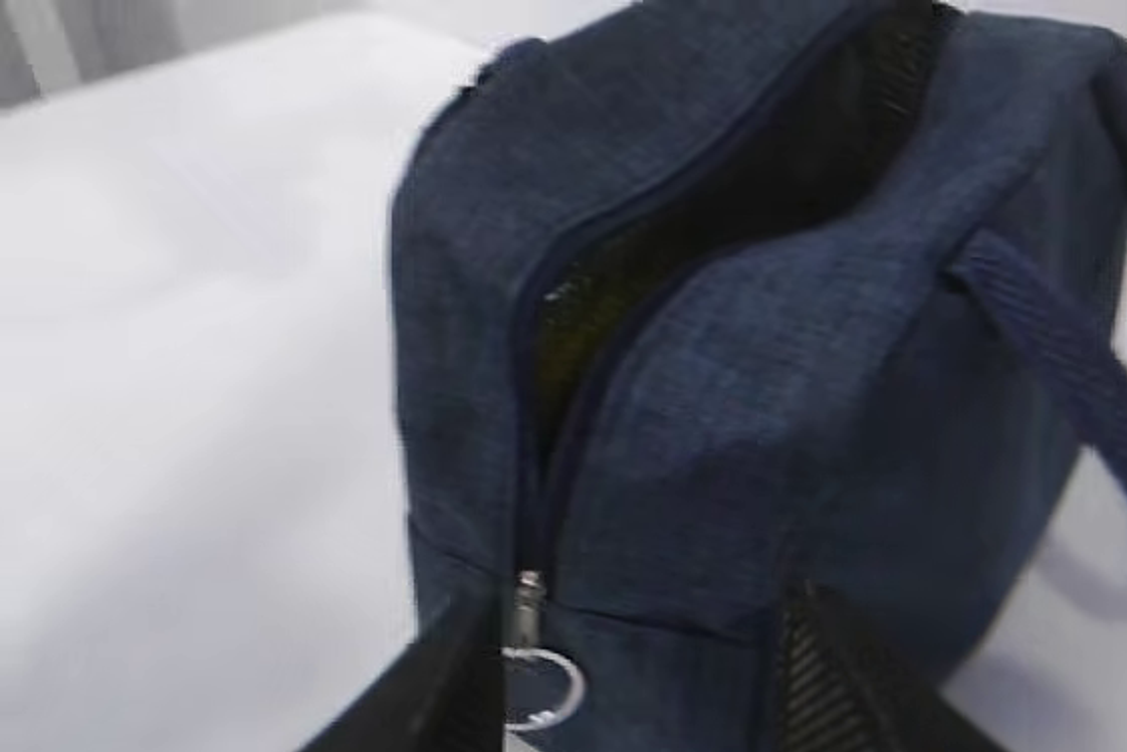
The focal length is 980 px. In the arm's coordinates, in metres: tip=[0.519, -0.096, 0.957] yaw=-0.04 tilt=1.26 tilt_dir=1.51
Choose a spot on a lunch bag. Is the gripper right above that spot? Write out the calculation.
Lunch bag: at (804, 401)
Spot straight below the gripper: below the image
Offset right in the image ~ 0.033 m
Offset up in the image ~ 0.069 m
Image right, in the arm's axes = (cos(yaw), sin(yaw)) = (cos(-0.04), sin(-0.04)) = (0.999, -0.040)
Image up, in the arm's axes = (-sin(yaw), cos(yaw)) = (0.040, 0.999)
Move = offset right * image right + offset up * image up = 0.033 * (0.999, -0.040) + 0.069 * (0.040, 0.999) = (0.036, 0.068) m
Target = tip + move = (0.519, -0.096) + (0.036, 0.068) = (0.555, -0.028) m
Distance to move = sqrt(0.036**2 + 0.068**2) = 0.077 m
Lined up (within 0.02 m)? 0.077 >= 0.02, so no
